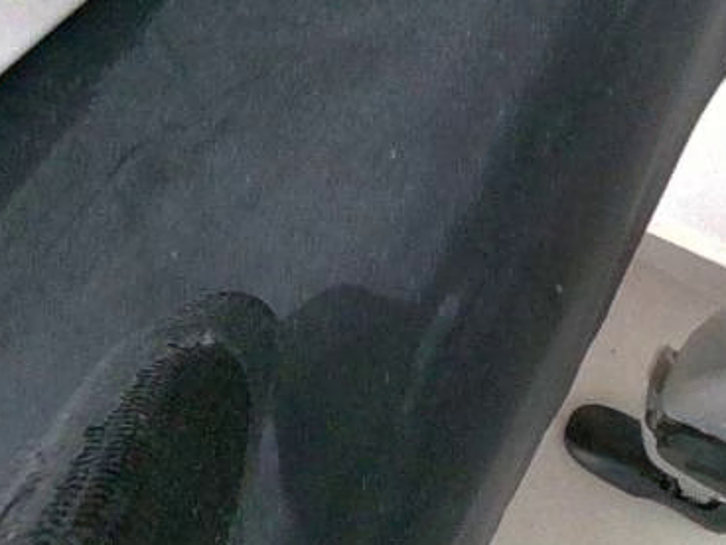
- Distance from point (371,498) to point (509,162)? Answer in cm.
= 5.8
- If you measured straight from point (399,307) to point (113,259) with a ruler, what would you get? Answer in cm.
= 5.0
- Need depth of point (113,259) from the camera. Answer in cm.
= 14.0
- does point (399,307) exceed 20cm in distance from the camera
= Nope.
- Along the optical axis, what's the offset from point (143,465) to point (433,235)? Answer in cm.
= 5.6
- From this vantage point, how far off is point (371,498)? Answer in cm.
= 11.6
- From where this photo was taken, how far away is point (73,451)? Answer in cm.
= 7.1
